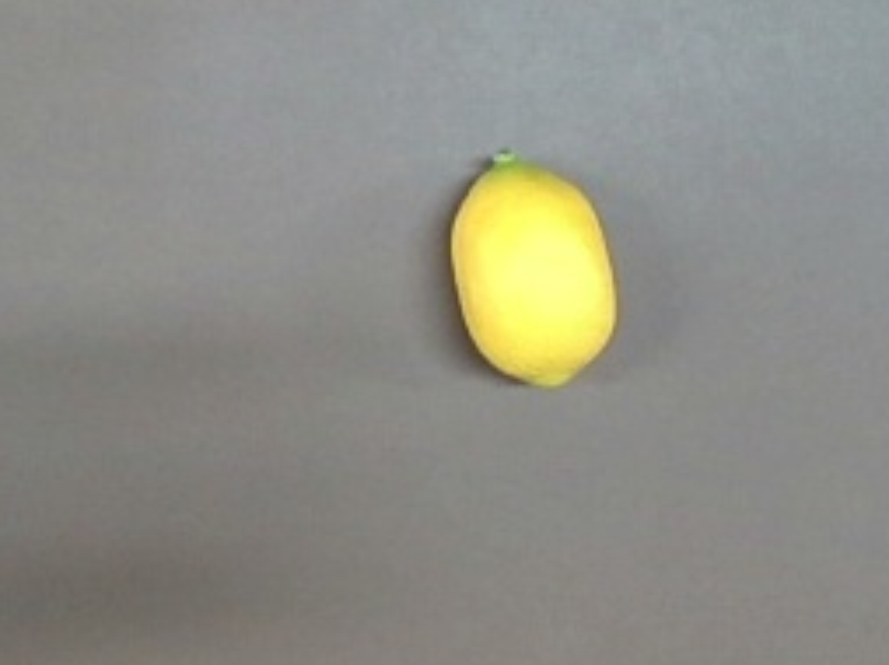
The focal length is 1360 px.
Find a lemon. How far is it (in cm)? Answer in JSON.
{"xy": [537, 288], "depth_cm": 51.0}
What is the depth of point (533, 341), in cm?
51.8
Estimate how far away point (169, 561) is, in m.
0.600
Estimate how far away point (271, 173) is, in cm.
56.1
